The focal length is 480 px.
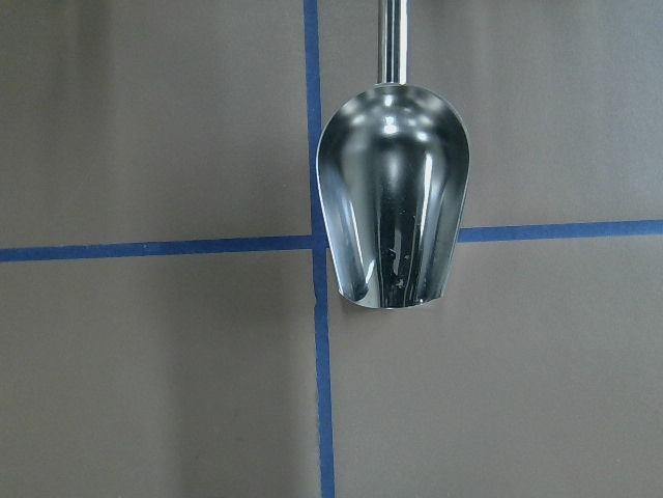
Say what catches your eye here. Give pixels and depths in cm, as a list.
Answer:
- metal scoop (392, 197): 31.0 cm

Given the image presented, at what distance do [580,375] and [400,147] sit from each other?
0.203 metres

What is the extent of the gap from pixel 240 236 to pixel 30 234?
15.7cm

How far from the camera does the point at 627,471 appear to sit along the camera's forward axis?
332mm

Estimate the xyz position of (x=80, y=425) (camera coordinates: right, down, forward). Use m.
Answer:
(-0.184, 0.130, 0.349)

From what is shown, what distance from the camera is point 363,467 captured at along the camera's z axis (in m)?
0.340

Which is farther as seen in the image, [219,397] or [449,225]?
[219,397]

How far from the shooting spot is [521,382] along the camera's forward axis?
33.6 centimetres

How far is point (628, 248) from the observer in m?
0.334

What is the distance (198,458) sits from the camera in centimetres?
34.5

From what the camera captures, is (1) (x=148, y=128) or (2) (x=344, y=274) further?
(1) (x=148, y=128)

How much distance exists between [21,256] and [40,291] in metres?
0.029

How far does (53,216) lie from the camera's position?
1.155ft

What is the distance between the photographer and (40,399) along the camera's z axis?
351 millimetres

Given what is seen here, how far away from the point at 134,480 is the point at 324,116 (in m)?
0.298

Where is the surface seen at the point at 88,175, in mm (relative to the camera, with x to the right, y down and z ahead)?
(-179, -52, 351)

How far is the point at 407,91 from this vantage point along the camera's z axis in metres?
0.293
